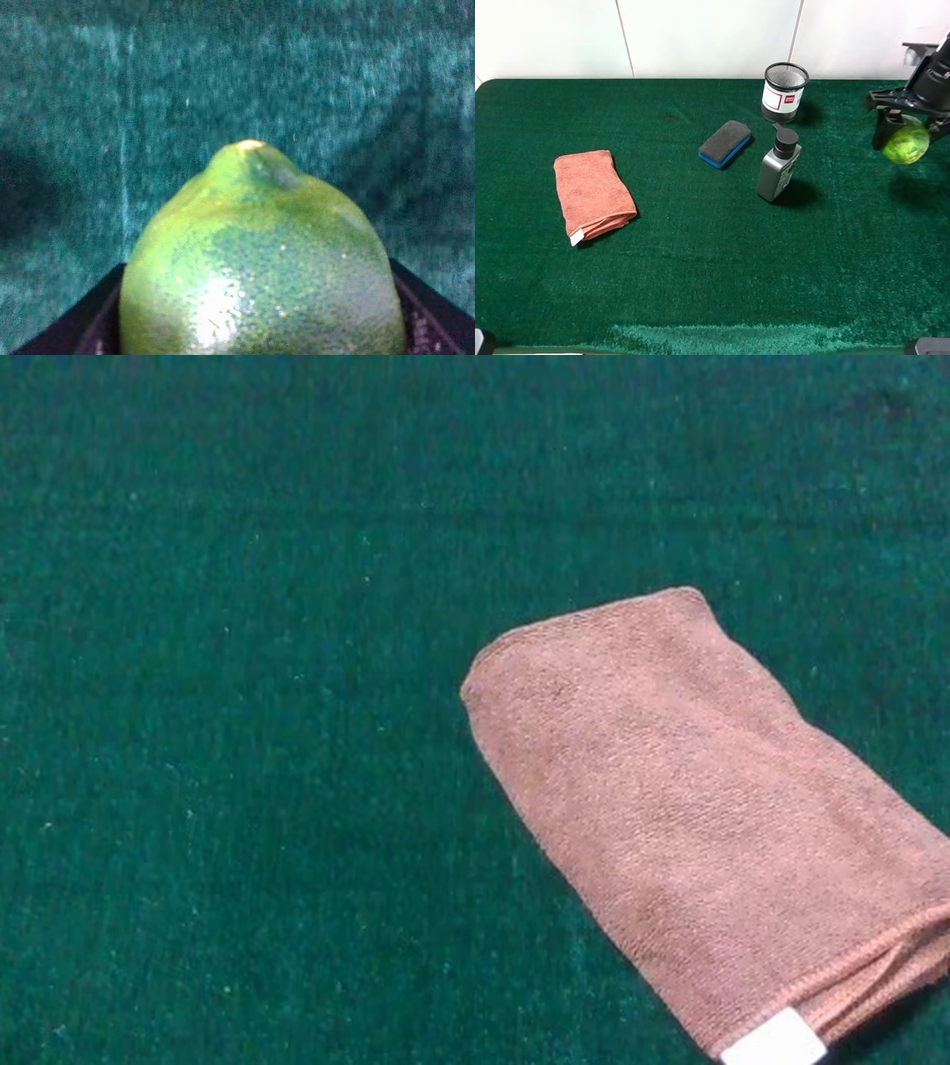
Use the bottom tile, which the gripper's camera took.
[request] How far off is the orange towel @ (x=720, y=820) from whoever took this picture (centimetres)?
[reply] It's 34.8 cm away.
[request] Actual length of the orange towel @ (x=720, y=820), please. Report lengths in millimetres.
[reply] It's about 187 mm long.
